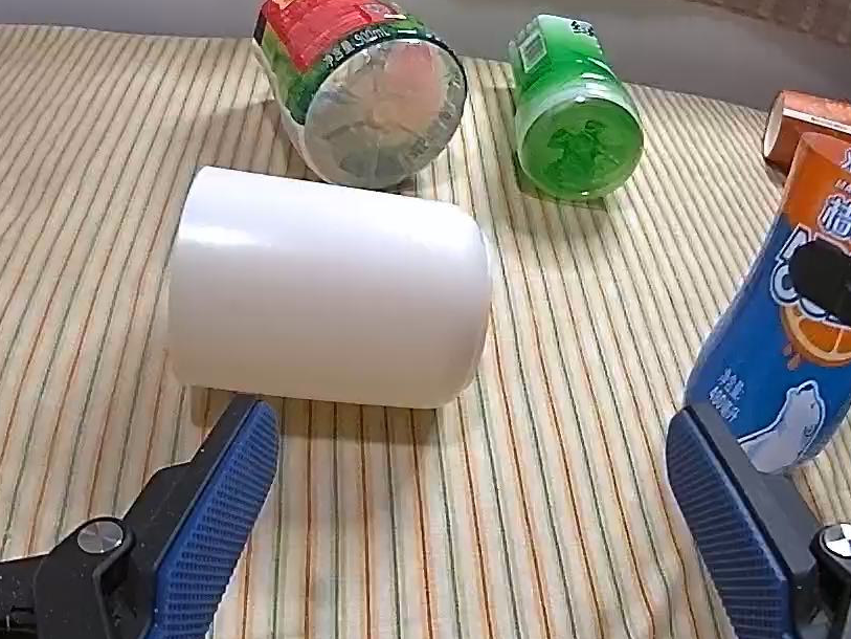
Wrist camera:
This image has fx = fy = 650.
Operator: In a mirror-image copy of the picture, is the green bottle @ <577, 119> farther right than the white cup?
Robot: no
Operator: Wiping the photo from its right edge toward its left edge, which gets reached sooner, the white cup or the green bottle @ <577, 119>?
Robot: the green bottle
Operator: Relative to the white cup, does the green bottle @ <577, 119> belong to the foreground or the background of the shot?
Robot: the background
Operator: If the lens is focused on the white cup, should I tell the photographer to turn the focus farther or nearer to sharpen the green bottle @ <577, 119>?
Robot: farther
